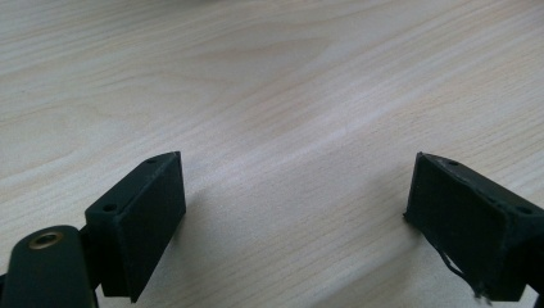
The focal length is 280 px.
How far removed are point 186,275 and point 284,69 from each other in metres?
0.099

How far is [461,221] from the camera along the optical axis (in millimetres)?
71

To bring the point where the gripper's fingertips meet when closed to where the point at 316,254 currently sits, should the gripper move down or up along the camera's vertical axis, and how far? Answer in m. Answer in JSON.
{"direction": "down", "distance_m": 0.028}

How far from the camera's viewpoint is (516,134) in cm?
11.9

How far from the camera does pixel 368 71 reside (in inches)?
5.36

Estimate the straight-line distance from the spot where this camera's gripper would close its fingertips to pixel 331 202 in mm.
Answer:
19

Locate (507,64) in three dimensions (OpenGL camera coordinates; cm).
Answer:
(11.7, 4.4, -13.7)

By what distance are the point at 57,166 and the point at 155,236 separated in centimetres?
7.2

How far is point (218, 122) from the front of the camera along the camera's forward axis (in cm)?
12.3

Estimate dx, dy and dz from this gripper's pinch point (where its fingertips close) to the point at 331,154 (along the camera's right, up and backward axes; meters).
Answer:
(0.015, 0.007, -0.002)

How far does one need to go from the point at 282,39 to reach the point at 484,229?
0.400 ft

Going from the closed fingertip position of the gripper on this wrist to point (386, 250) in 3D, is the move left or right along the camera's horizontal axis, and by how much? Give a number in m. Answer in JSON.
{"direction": "right", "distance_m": 0.031}

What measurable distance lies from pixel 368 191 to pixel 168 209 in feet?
0.238

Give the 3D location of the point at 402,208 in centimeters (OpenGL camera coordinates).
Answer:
(4.9, -2.1, -10.5)

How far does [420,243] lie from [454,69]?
0.090m

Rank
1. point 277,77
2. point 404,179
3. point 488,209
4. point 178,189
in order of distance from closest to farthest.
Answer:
point 488,209 < point 178,189 < point 404,179 < point 277,77

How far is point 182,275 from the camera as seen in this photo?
0.095 metres

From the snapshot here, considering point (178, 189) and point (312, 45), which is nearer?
point (178, 189)

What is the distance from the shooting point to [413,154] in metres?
0.115

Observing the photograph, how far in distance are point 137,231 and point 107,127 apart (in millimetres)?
76

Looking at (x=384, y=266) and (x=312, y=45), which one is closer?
(x=384, y=266)

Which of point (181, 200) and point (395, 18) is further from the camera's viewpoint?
point (395, 18)

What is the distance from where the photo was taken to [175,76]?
13.6 centimetres

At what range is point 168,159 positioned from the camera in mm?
83

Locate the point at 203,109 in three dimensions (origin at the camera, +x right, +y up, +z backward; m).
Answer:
(-0.031, 0.020, -0.126)

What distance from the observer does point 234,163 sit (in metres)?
0.114

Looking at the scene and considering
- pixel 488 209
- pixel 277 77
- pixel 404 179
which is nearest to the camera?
pixel 488 209
